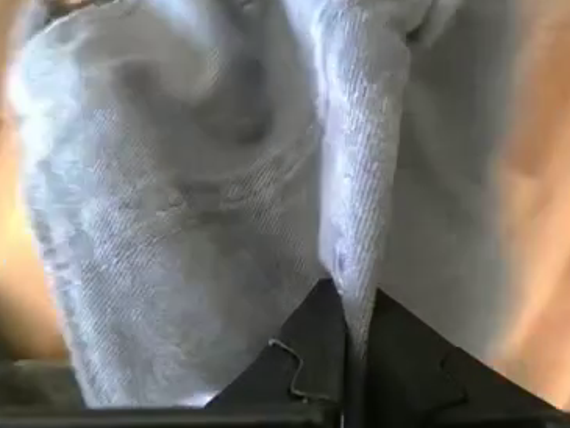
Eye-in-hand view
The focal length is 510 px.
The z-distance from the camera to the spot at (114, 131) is 14cm.
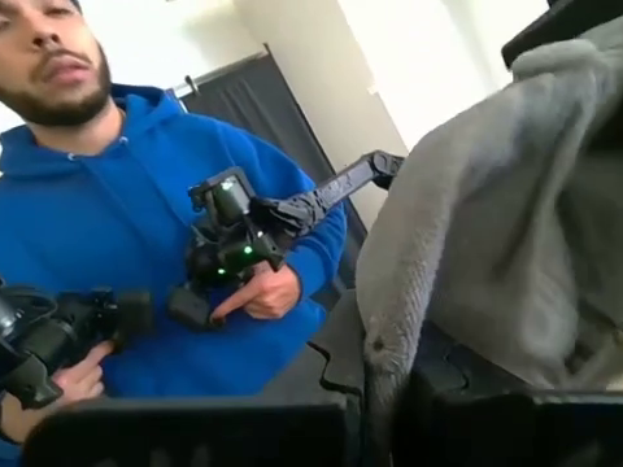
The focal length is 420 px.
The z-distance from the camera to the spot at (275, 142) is 220cm.
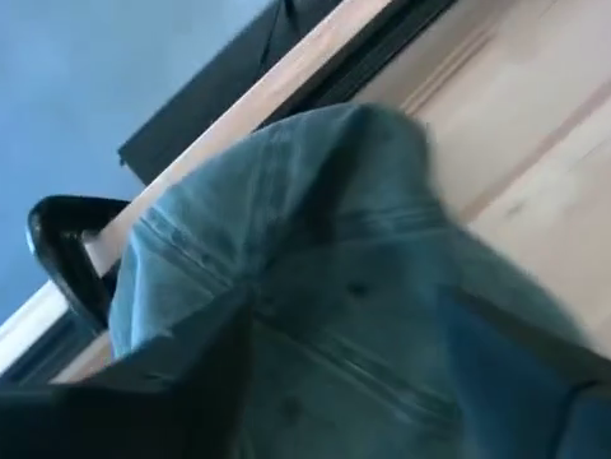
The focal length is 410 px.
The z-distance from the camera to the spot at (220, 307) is 9cm.
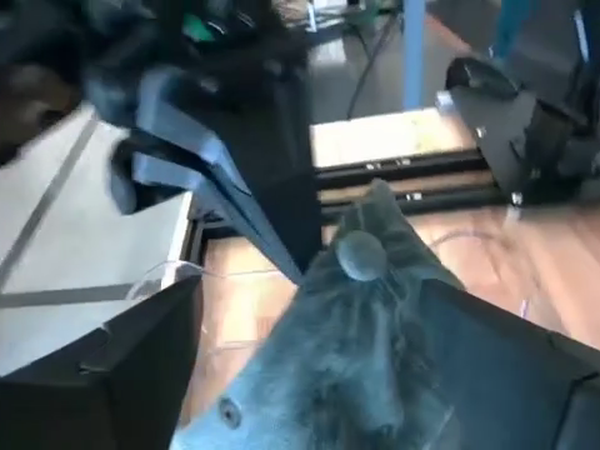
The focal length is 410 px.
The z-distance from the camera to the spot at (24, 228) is 196cm.
